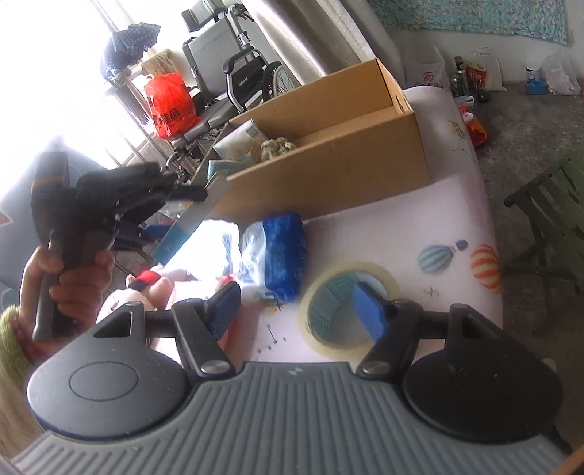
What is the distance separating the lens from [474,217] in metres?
0.286

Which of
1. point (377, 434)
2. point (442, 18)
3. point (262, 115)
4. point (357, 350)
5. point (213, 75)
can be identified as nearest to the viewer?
point (377, 434)

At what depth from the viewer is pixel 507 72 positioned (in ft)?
3.426

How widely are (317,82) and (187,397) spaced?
0.587 m

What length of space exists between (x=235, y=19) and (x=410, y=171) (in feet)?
4.523

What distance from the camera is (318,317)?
0.873 ft

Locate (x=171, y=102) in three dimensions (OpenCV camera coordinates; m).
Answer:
(-0.591, -0.583, 1.100)

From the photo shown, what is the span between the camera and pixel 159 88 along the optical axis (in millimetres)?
1048

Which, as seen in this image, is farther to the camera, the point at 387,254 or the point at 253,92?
the point at 253,92

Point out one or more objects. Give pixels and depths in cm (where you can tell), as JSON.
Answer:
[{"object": "fuzzy green sleeve", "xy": [11, 340]}, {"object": "worktop", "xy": [402, 219], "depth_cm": 34.4}]

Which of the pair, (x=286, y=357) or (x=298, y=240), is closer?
(x=286, y=357)

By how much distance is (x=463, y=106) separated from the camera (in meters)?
0.962

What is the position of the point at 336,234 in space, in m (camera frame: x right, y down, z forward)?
(0.055, 0.011, 0.377)

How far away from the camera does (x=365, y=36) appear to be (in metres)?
0.722

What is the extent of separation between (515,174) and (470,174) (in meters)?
0.767

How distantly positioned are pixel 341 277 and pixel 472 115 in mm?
1057

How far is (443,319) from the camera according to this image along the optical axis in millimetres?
79

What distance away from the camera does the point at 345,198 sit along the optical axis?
0.382m
